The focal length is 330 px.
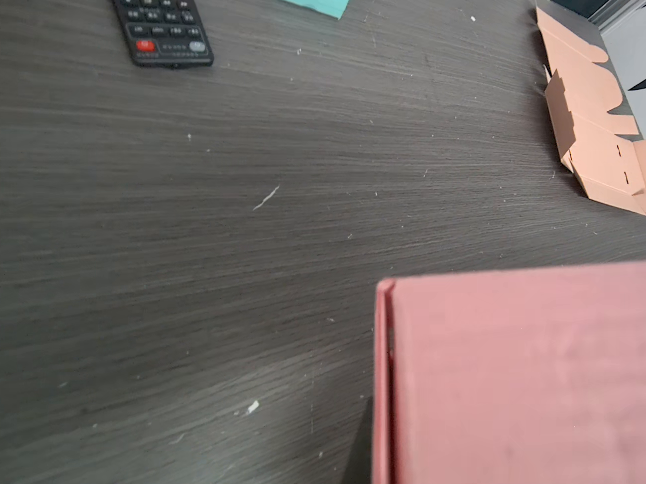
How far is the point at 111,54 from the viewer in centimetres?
22.4

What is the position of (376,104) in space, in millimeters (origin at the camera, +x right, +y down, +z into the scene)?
(48, -114, 286)

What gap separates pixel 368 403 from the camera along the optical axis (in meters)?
0.217

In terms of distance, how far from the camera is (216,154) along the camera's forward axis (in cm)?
22.9

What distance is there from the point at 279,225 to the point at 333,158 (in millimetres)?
67

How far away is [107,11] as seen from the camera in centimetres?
23.0

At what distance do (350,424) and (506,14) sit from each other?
1.689 ft

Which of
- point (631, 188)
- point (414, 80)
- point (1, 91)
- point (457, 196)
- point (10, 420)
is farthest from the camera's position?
point (631, 188)

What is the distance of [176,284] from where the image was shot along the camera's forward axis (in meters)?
0.203

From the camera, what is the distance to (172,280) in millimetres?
203

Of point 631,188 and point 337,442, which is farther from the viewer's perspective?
point 631,188

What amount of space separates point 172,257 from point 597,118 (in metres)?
0.581

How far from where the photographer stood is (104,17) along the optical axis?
22.9 centimetres

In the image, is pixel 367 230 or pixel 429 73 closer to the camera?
pixel 367 230

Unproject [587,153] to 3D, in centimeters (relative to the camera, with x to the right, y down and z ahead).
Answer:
(36.7, -11.6, 39.5)

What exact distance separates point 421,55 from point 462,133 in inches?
3.48

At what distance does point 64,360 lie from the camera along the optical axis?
18.2 cm

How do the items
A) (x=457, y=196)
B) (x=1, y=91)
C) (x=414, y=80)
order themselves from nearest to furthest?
(x=1, y=91), (x=457, y=196), (x=414, y=80)

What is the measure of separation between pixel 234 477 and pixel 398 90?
11.54 inches

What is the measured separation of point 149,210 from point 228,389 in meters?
0.102

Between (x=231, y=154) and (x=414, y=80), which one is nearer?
(x=231, y=154)

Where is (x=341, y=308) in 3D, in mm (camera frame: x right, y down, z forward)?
(14, 41, 227)

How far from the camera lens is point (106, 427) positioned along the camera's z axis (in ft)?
0.588
